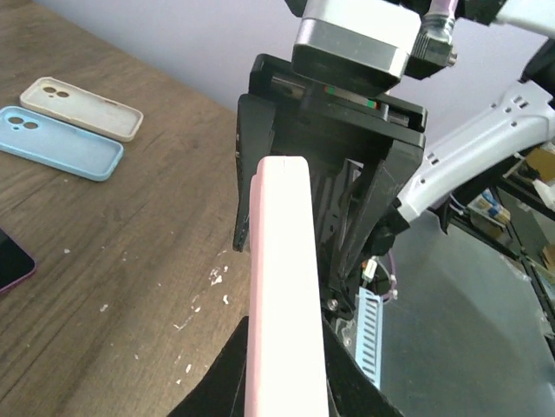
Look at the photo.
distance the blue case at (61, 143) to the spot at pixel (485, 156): 20.9 inches
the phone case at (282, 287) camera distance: 2.7 inches
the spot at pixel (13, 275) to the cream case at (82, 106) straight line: 11.7 inches
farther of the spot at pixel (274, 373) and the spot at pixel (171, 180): The spot at pixel (171, 180)
